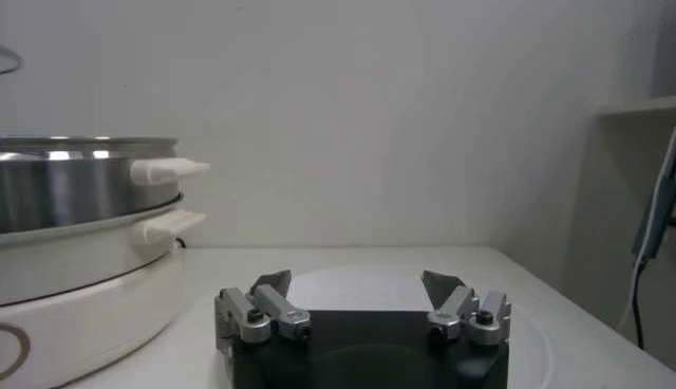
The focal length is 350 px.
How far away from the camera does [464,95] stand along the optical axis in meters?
0.671

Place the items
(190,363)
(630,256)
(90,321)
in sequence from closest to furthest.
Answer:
(90,321) < (190,363) < (630,256)

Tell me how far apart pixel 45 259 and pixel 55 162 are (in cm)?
8.1

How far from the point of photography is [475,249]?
705 millimetres

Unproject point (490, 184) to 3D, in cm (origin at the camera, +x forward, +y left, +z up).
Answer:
(70.6, -30.4, 2.4)

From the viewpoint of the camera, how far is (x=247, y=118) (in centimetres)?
66.9

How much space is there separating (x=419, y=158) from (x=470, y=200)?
0.458 feet

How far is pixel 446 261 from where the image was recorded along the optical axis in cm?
63.6

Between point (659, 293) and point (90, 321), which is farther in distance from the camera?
point (659, 293)

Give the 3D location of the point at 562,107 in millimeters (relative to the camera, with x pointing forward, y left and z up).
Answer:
(682, -438, 176)

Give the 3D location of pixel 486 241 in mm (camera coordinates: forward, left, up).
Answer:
(729, -305, -96)

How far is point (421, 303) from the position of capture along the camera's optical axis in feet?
1.554

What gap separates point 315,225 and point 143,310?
0.390 meters

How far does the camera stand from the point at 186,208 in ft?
2.295

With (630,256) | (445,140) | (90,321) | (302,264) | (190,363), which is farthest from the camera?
(630,256)

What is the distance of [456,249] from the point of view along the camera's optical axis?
70.4cm

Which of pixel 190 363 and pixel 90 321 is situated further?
pixel 190 363

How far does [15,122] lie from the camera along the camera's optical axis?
26.65 inches

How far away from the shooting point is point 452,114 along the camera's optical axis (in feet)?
2.220

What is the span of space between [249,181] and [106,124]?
0.302m

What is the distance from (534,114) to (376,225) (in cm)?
38.4

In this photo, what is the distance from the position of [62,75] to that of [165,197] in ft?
1.616

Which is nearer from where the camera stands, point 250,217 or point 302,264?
point 302,264
